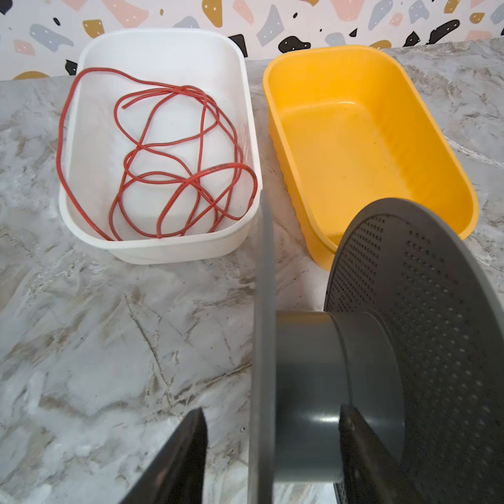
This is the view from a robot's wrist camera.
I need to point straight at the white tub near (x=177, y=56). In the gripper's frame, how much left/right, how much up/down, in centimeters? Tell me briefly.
It's 10.7 centimeters to the left and 14.2 centimeters up.
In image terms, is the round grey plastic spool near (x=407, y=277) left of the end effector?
no
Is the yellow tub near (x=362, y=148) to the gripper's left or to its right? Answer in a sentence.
The lateral correction needed for the yellow tub near (x=362, y=148) is to the right.
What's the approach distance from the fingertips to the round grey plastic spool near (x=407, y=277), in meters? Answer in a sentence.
Moving straight along its axis, the tool tip reaches the level of the round grey plastic spool near (x=407, y=277) after 0.037 meters.
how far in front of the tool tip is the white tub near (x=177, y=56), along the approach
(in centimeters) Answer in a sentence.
The along-axis distance from the fingertips to the white tub near (x=177, y=56) works out to 33.1 centimeters.
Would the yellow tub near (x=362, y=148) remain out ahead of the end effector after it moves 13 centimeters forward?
yes
